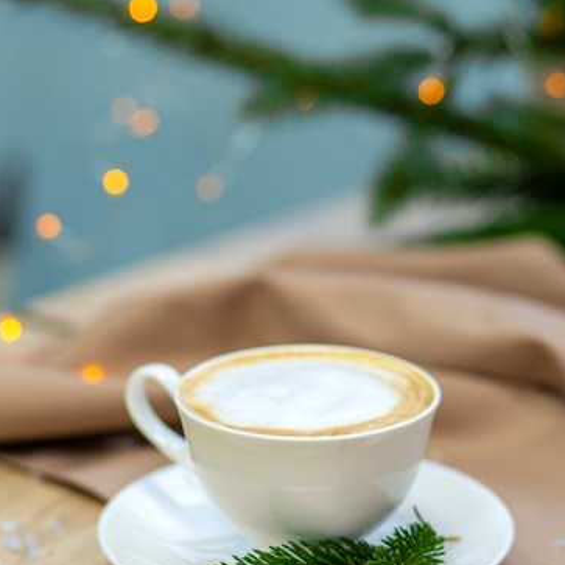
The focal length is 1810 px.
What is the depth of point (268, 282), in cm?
91.4
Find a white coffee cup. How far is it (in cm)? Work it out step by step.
Position in the image: (294, 435)
Edges: (133, 419), (425, 447)
Size in pixels = sqrt((425 - 133)^2 + (447 - 419)^2) = 293 px
True size: about 10.9 cm
Distance = focal length * true size / size in pixels = 1810 * 10.9 / 293 = 67.3 cm
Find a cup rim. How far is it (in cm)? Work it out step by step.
Position in the image: (308, 436)
Edges: (178, 393), (439, 396)
Size in pixels = sqrt((439 - 178)^2 + (396 - 393)^2) = 261 px
True size: about 9.8 cm
Distance = focal length * true size / size in pixels = 1810 * 9.8 / 261 = 68.0 cm
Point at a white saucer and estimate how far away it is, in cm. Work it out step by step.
Position in the image: (204, 539)
Edges: (101, 545), (512, 539)
Size in pixels = sqrt((512 - 101)^2 + (545 - 539)^2) = 411 px
True size: about 16.1 cm
Distance = focal length * true size / size in pixels = 1810 * 16.1 / 411 = 70.9 cm
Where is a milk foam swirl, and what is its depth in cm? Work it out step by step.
Position in the image: (305, 391)
Edges: (181, 391), (430, 391)
Size in pixels = 430 - 181 = 249 px
True size: about 9.6 cm
Distance = focal length * true size / size in pixels = 1810 * 9.6 / 249 = 69.8 cm
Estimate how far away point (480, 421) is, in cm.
84.6
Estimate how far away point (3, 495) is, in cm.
78.6
